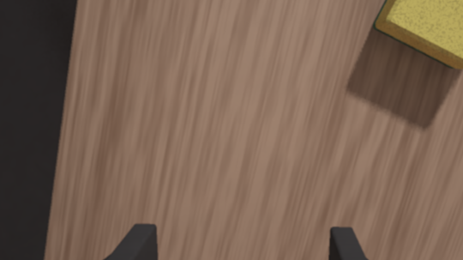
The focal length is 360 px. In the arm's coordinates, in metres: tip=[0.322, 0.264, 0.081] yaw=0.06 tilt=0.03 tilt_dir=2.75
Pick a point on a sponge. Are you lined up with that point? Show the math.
Sponge: at (453, 11)
Spot straight below the gripper: (258, 171)
Error right in the image ≈ 0.105 m
Error up in the image ≈ 0.102 m
Image right, in the arm's axes = (cos(yaw), sin(yaw)) = (cos(0.06), sin(0.06)) = (0.998, 0.060)
Image up, in the arm's axes = (-sin(yaw), cos(yaw)) = (-0.060, 0.998)
Move = error right × image right + error up × image up = 0.105 × (0.998, 0.060) + 0.102 × (-0.060, 0.998) = (0.099, 0.108) m
Target = tip + move = (0.322, 0.264) + (0.099, 0.108) = (0.421, 0.372) m
Distance to move = √(0.099² + 0.108²) = 0.147 m
Lined up (within 0.02 m)? 0.147 ≥ 0.02, so no
